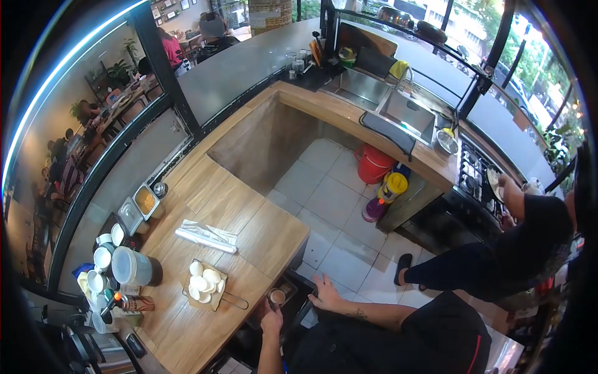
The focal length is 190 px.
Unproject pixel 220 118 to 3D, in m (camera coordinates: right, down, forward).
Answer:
(-0.403, -0.369, 0.896)

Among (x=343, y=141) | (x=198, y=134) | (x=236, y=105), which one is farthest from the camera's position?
(x=343, y=141)

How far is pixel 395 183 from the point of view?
4.257 ft

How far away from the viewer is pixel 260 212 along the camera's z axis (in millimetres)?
711

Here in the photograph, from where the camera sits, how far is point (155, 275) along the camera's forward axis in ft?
1.84

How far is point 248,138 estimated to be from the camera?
1099 millimetres

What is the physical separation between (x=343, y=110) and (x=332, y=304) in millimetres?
908

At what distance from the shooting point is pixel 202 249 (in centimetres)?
63.7

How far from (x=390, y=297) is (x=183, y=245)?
155.1 centimetres

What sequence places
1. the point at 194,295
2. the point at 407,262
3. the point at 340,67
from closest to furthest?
1. the point at 194,295
2. the point at 340,67
3. the point at 407,262

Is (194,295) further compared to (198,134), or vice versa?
(198,134)

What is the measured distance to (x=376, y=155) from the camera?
1408 millimetres

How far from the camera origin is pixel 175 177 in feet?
2.55

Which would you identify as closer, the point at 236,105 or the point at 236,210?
the point at 236,210

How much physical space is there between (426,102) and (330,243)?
1361 millimetres

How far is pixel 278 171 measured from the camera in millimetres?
1665

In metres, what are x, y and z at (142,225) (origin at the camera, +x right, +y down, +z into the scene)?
(-0.720, 0.169, 0.666)

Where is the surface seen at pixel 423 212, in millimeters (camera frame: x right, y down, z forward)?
(977, 176, 1246)

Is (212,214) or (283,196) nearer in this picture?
(212,214)

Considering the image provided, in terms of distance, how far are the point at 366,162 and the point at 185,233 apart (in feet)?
4.67

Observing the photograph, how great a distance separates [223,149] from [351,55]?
44.78 inches

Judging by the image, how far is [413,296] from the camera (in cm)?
123.6

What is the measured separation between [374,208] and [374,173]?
31.0cm
